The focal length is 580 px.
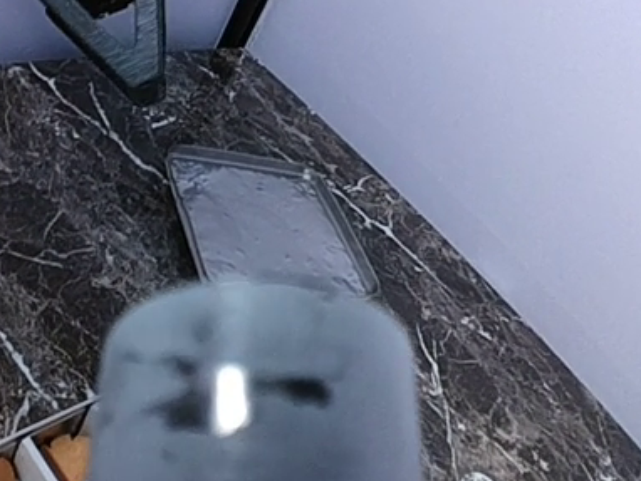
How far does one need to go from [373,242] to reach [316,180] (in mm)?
94

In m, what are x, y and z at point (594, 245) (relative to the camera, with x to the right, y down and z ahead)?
(0.324, 0.010, 0.628)

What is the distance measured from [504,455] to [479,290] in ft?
0.724

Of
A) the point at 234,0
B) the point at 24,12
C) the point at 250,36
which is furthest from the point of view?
the point at 250,36

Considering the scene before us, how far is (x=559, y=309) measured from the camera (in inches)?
26.42

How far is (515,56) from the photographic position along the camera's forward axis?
0.626 metres

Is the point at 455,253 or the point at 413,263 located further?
the point at 455,253

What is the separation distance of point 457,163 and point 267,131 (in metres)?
0.239

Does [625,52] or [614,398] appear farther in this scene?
[614,398]

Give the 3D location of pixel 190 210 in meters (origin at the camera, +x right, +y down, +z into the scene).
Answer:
(-0.116, -0.027, 0.505)

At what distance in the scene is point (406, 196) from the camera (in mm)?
756

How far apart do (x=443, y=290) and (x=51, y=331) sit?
1.365 ft

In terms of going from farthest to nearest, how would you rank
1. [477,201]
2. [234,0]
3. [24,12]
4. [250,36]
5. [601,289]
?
[250,36] → [234,0] → [477,201] → [601,289] → [24,12]

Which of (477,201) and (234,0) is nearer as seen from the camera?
(477,201)

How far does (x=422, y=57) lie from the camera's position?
0.693 meters

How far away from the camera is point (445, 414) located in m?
0.495

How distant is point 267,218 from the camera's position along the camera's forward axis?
1.822 ft

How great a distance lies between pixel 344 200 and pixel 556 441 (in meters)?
0.354

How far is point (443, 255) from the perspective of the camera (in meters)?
0.681

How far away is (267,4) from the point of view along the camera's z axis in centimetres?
80.2

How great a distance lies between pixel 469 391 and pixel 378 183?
0.293 meters

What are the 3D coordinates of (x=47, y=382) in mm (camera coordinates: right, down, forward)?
(-170, 94, 329)

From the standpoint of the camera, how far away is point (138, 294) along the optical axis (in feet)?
1.366
